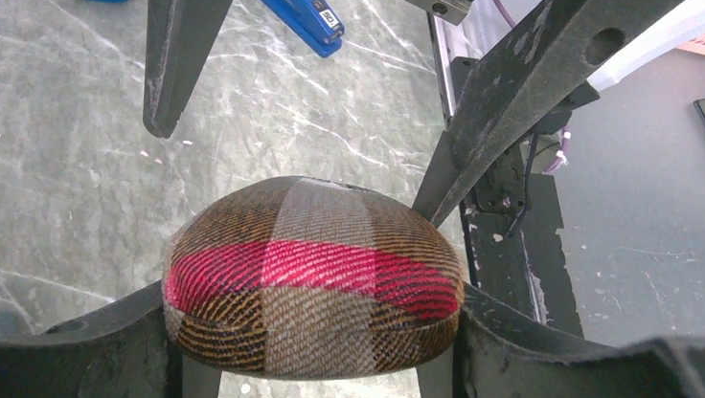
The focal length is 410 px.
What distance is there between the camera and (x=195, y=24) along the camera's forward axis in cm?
12.1

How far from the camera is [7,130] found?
34.6 centimetres

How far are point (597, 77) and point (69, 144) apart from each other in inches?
18.00

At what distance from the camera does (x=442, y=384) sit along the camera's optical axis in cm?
3.2

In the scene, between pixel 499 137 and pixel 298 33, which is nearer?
pixel 499 137

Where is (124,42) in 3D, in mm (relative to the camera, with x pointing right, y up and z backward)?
(-228, 156, -405)

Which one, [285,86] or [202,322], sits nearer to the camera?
[202,322]

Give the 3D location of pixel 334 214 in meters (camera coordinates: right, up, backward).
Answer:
(-0.003, -0.003, -0.078)

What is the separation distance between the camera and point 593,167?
525 mm

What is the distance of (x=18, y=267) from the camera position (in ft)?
1.033

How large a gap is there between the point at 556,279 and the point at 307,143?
0.303 meters

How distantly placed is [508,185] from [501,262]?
3.47 inches

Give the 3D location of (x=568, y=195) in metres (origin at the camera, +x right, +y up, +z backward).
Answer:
(0.257, 0.004, -0.496)

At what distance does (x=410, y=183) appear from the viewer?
0.444m

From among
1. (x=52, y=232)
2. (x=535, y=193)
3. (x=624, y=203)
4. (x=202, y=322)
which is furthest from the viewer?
(x=624, y=203)

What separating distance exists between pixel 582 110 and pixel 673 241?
19.9cm

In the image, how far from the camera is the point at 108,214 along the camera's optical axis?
1.137ft

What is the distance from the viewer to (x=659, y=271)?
0.499 m

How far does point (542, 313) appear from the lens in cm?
43.0

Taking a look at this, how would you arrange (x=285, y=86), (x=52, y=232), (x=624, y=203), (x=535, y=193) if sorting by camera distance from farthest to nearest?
(x=624, y=203) > (x=535, y=193) > (x=285, y=86) > (x=52, y=232)

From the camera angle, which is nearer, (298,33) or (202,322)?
(202,322)

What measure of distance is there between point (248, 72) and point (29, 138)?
208 millimetres

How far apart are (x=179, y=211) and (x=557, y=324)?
391mm
